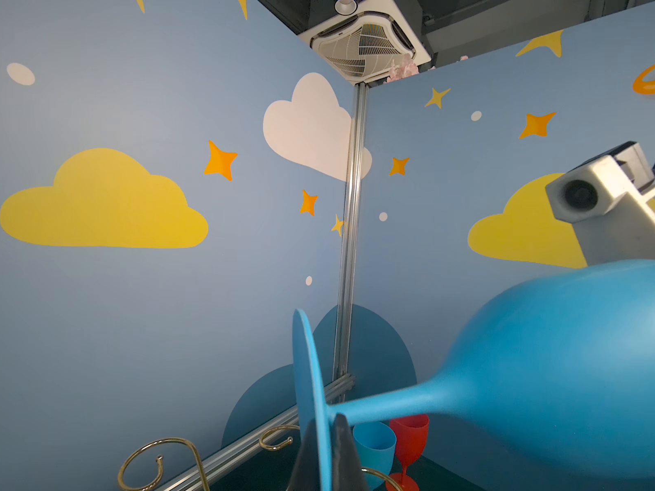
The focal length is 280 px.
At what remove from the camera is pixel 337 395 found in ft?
2.644

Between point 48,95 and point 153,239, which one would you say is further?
point 153,239

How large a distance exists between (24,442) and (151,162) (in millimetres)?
389

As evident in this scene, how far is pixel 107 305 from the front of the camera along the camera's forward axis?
1.300 feet

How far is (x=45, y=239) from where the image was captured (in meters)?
0.343

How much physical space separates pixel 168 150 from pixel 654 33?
0.835 m

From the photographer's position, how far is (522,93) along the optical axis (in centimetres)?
62.3

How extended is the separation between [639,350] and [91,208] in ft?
1.698

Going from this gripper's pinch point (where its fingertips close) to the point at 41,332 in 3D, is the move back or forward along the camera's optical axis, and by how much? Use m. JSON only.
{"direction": "forward", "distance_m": 0.253}

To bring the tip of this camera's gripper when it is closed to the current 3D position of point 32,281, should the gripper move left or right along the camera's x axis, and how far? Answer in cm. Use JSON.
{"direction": "left", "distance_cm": 36.4}

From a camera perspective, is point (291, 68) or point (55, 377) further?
point (291, 68)

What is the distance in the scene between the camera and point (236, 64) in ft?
1.769

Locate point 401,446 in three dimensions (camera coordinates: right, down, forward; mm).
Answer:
(156, 395, 546)

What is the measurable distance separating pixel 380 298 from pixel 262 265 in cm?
37.5

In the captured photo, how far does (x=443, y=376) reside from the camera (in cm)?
10.6

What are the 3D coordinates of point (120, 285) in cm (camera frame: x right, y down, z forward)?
(-31.2, 5.8, 40.8)

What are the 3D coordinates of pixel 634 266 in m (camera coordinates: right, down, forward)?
(0.121, 0.008, 0.110)

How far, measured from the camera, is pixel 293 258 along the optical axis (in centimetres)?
69.8

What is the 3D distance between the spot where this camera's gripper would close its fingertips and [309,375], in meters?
0.018

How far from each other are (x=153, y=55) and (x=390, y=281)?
674 mm

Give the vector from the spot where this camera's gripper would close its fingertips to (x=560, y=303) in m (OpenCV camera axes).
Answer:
(0.088, -0.040, 0.013)

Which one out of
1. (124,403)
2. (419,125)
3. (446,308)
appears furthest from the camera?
(419,125)

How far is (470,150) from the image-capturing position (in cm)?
67.9

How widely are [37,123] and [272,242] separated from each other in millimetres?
391

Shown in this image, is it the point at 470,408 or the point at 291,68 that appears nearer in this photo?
the point at 470,408

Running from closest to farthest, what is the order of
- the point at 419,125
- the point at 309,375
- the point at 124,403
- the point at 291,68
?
the point at 309,375, the point at 124,403, the point at 291,68, the point at 419,125

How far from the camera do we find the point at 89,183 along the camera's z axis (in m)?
0.376
